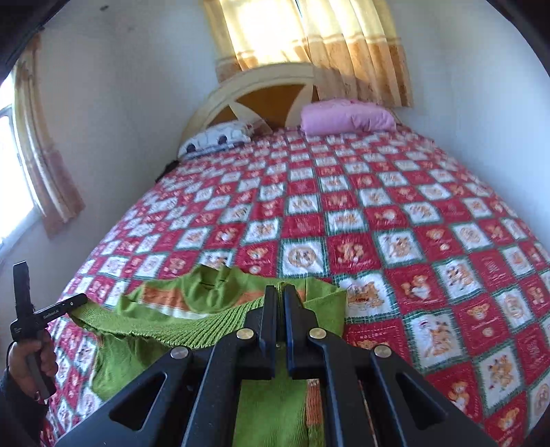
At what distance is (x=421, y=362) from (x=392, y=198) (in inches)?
15.68

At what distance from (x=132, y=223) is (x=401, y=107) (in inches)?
76.07

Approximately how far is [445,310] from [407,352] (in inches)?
3.75

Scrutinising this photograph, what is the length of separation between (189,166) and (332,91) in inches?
44.67

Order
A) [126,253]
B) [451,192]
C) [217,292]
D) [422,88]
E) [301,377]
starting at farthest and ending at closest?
[422,88], [126,253], [451,192], [217,292], [301,377]

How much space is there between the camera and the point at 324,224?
1.448 ft

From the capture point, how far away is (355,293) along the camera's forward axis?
296mm

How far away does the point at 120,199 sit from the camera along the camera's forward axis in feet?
4.896

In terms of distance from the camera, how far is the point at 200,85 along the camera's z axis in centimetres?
134.8

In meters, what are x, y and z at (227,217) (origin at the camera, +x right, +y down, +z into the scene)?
(-0.135, -0.053, 0.563)

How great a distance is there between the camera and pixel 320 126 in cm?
100.8

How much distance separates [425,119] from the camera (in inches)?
49.02

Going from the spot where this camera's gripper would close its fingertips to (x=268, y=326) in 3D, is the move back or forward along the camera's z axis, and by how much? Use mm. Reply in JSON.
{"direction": "back", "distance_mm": 47}

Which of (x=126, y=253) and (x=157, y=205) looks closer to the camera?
(x=126, y=253)

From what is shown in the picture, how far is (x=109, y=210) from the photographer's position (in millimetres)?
1370

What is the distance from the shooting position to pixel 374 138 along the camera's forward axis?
2.912 ft

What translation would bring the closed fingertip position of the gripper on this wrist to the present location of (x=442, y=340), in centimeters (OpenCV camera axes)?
(21.4, 9.8, 5.7)

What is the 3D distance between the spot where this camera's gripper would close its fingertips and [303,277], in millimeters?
219

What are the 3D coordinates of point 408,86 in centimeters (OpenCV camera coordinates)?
(101.0, -115.6, 106.7)

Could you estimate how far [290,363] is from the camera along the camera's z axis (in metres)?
0.065

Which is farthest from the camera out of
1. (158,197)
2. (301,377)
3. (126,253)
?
(158,197)

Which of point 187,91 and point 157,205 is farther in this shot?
point 187,91

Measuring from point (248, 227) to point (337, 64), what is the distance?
1.430 metres

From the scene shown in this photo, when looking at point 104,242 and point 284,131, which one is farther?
point 284,131

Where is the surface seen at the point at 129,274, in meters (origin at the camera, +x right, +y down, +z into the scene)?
(-0.388, 0.099, 0.453)

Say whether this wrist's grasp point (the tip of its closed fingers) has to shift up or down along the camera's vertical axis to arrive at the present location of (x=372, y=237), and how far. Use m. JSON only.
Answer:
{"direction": "up", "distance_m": 0.036}

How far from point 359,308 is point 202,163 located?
3.954ft
